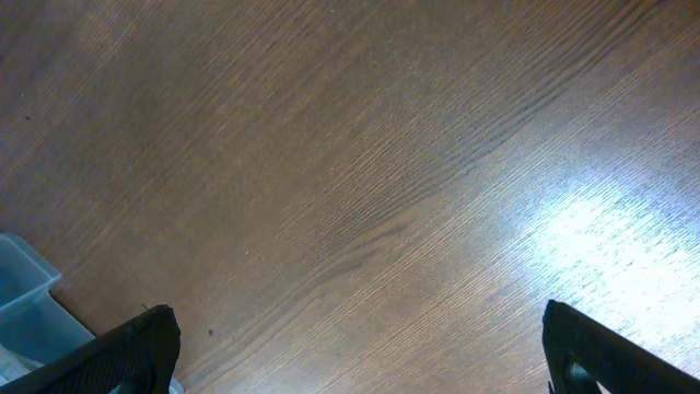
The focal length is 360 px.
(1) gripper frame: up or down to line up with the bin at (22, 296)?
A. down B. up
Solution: A
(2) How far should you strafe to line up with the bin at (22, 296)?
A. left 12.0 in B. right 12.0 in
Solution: A
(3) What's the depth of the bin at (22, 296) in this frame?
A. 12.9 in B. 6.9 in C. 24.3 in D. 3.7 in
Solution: A
